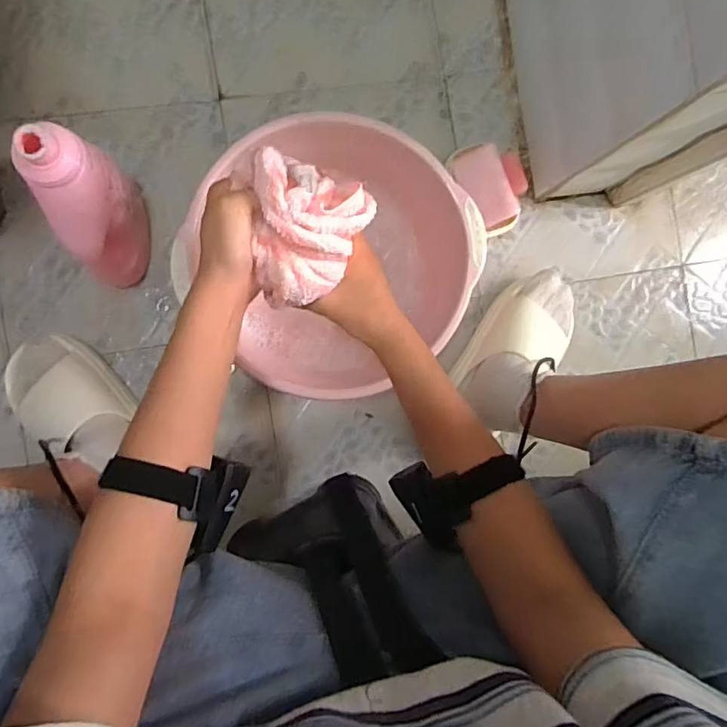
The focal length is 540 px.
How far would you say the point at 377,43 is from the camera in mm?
723

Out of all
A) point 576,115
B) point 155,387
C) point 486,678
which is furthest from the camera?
point 576,115

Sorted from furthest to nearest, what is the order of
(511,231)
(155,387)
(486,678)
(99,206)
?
(511,231), (99,206), (155,387), (486,678)

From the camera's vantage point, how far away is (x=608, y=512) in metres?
0.352

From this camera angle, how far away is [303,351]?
0.673m

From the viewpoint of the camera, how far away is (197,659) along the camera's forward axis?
1.167 ft

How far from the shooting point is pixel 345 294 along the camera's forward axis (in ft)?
1.462

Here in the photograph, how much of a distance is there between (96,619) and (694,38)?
2.000 feet

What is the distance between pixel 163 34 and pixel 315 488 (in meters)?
0.617

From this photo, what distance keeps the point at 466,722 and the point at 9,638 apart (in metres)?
0.254

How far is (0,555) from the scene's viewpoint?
0.318m

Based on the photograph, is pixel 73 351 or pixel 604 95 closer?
pixel 604 95

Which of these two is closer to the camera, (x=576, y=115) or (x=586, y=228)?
(x=576, y=115)

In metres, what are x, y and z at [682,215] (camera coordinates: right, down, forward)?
(0.467, -0.217, 0.794)

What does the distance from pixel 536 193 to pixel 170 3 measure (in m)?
0.538

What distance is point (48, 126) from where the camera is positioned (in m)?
0.465

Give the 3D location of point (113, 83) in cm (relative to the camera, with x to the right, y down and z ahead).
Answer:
(-31.7, -35.4, 67.2)

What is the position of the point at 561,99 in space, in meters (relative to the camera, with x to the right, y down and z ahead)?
(0.233, -0.311, 0.638)

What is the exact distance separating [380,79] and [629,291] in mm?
460

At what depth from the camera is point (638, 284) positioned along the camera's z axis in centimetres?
78.3

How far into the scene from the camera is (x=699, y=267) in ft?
2.670

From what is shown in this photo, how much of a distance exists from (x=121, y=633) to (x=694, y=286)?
2.812 feet

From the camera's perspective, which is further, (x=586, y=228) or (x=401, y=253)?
(x=586, y=228)
